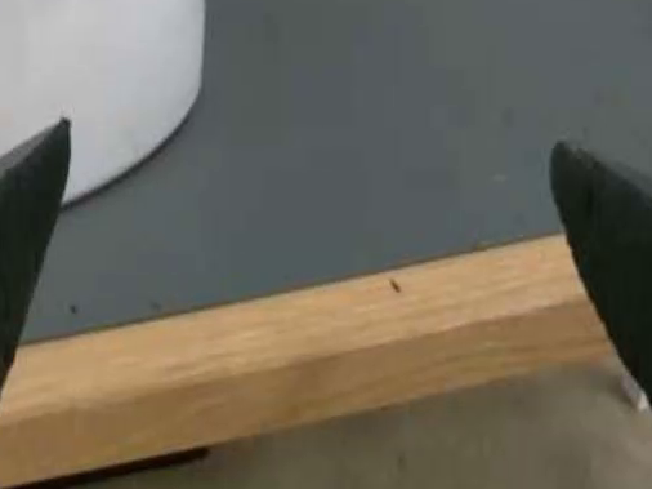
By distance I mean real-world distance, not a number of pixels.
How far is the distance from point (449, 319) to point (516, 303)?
0.023m

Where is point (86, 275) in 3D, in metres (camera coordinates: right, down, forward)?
(-0.091, 0.009, 0.234)

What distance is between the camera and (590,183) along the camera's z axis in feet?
0.395

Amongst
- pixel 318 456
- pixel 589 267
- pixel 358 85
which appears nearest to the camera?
pixel 589 267

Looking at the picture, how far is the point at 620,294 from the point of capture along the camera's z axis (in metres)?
0.113

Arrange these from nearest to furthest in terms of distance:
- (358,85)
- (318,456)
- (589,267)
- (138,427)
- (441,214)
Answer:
1. (589,267)
2. (138,427)
3. (441,214)
4. (358,85)
5. (318,456)

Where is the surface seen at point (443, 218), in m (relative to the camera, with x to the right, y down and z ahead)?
(0.045, -0.008, 0.251)

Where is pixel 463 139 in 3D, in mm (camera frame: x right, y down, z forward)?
(61, -36, 288)

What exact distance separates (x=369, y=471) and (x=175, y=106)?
0.933 metres

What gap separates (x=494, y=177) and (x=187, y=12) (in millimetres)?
146

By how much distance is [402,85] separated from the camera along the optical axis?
32.6 centimetres

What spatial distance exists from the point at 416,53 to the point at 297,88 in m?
0.072

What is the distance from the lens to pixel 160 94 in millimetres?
280

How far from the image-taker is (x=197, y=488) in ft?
3.691

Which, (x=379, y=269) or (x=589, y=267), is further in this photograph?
(x=379, y=269)

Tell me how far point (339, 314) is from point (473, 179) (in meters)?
0.084

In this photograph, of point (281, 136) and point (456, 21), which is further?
point (456, 21)

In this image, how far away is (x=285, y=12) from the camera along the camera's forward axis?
403 mm

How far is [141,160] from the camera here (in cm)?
28.5

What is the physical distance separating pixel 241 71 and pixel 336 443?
2.978 ft

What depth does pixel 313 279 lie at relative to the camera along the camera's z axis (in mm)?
229

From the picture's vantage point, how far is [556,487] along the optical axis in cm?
113.3

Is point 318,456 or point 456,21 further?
point 318,456
